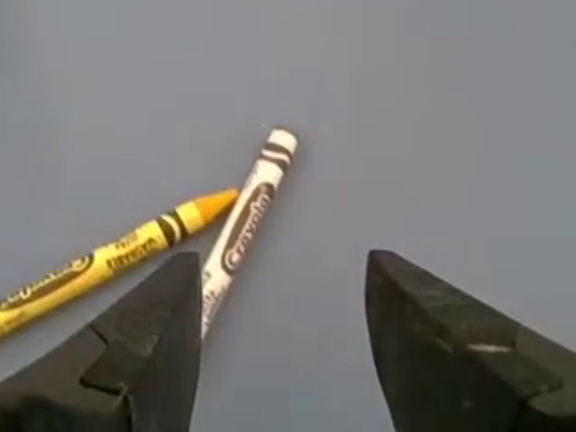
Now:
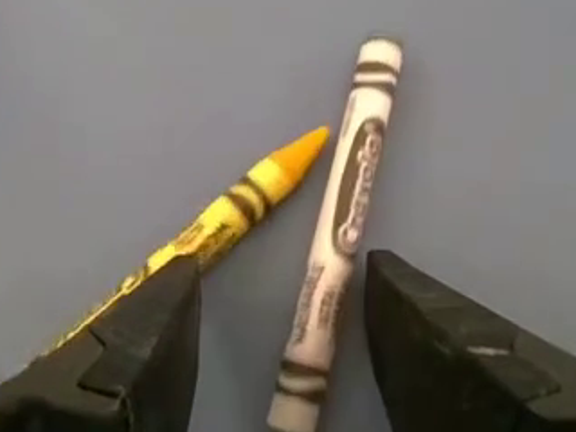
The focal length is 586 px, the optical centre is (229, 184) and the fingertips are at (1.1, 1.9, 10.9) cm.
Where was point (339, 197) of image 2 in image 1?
[231, 231]
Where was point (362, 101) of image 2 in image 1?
[262, 169]
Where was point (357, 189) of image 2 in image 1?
[245, 228]
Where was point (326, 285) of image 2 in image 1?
[209, 288]
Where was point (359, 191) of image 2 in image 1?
[246, 229]
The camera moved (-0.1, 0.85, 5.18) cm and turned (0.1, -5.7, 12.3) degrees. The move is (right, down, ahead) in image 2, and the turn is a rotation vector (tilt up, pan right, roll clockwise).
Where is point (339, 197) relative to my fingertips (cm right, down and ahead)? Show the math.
In image 1: (231, 231)
Lens distortion: small
With the camera's turn undone = (231, 231) rotated by (-0.1, 5.7, -12.3) degrees = (299, 225)
Shift in x = 299 - 339 = -40 px
Pixels from centre = 299 - 229 = 70 px
Depth = (focal length * move right - pixels from centre * move ahead) / shift = (586 * (-0.1) - 70 * 5.18) / (-40) = (-58.6 - 362.6) / (-40) = -421.2 / (-40) = 10.5 cm
Right of the camera = (x - centre x) * depth / focal length = (339 - 229) * 10.5 / 586 = 2.0 cm
Down from the camera = (y - centre y) * depth / focal length = (197 - 184) * 10.5 / 586 = 0.2 cm
Offset = (right, down, depth) - fingertips = (2.0, 0.2, 10.5) - (1.1, 1.9, 10.9) = (0.9, -1.7, -0.4) cm
Between the fingers? maybe
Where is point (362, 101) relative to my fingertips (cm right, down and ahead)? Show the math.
In image 1: (262, 169)
Lens distortion: small
With the camera's turn undone = (262, 169) rotated by (-0.1, 5.7, -12.3) degrees = (317, 157)
Shift in y = 157 - 101 = 56 px
Pixels from centre = 157 - 184 = -27 px
Depth = (focal length * move down - pixels from centre * move ahead) / shift = (586 * 0.85 - (-27) * 5.18) / 56 = (498.1 - (-139.86)) / 56 = 637.96 / 56 = 11.4 cm
Right of the camera = (x - centre x) * depth / focal length = (362 - 229) * 11.4 / 586 = 2.6 cm
Down from the camera = (y - centre y) * depth / focal length = (101 - 184) * 11.4 / 586 = -1.6 cm
Offset = (right, down, depth) - fingertips = (2.6, -1.6, 11.4) - (1.1, 1.9, 10.9) = (1.5, -3.5, 0.5) cm
Between the fingers? no
